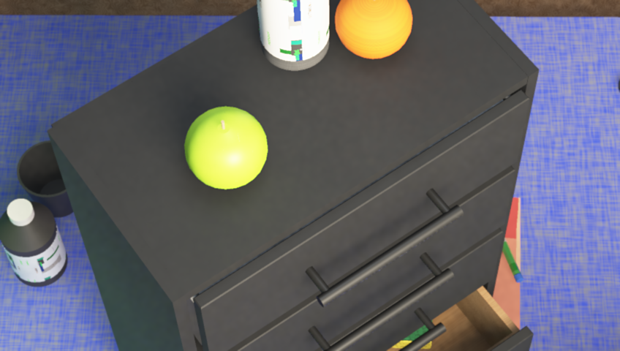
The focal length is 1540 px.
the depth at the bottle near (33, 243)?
It's 1.85 metres away.
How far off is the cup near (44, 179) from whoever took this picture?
The camera is 2.00 metres from the cup near (44, 179).
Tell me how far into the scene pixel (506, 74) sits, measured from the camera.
Its depth is about 1.32 metres.
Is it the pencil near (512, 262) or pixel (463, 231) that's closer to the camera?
Closer: pixel (463, 231)
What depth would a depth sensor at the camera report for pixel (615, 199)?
Roughly 1.99 metres from the viewpoint.
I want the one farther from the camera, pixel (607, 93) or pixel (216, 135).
I'd go with pixel (607, 93).
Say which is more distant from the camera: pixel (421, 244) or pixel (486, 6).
I think pixel (486, 6).
